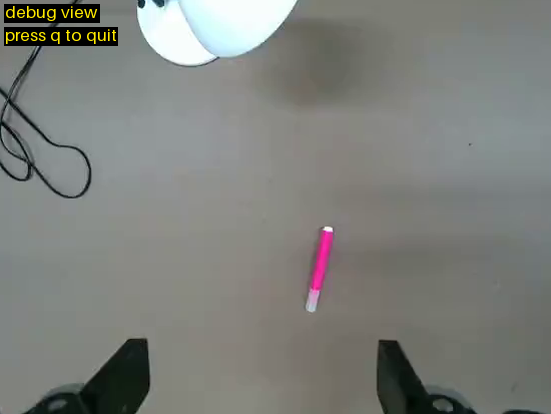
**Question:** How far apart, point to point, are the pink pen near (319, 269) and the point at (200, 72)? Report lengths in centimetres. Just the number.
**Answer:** 33.2

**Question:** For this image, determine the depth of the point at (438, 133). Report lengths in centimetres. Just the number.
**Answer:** 56.5

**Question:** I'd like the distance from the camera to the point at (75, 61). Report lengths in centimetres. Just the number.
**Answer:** 56.6

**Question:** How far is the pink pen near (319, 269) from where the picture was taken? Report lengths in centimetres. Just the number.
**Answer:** 57.6

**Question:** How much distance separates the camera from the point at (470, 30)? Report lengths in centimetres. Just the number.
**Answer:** 54.9

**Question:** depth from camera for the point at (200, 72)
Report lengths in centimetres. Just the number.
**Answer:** 56.4

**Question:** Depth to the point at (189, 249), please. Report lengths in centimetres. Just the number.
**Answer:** 58.9

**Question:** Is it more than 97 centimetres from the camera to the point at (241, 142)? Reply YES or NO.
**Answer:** NO

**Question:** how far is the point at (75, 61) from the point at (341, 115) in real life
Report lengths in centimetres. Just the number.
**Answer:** 38.8

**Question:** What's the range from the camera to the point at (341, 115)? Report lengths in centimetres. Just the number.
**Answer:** 56.5

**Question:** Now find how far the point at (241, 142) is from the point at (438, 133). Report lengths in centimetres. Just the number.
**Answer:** 28.7

